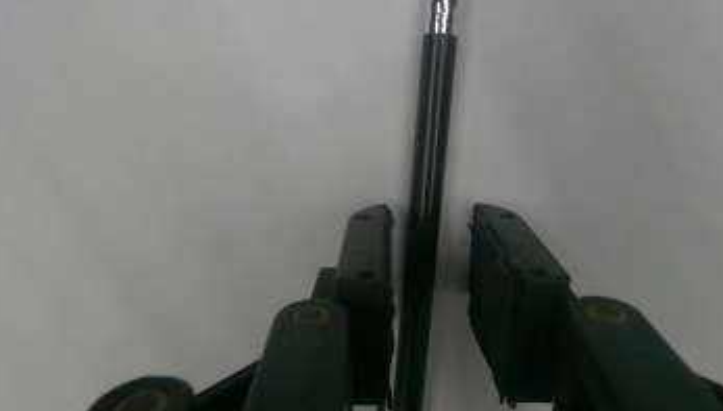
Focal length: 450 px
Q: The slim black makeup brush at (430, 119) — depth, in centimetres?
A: 10.4 cm
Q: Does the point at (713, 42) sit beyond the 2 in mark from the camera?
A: yes
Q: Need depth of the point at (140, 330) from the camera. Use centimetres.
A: 12.3 cm
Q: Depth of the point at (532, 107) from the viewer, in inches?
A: 4.1 in
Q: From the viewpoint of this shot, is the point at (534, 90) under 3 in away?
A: no
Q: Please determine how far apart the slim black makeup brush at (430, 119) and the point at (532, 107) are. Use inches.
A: 1.0 in
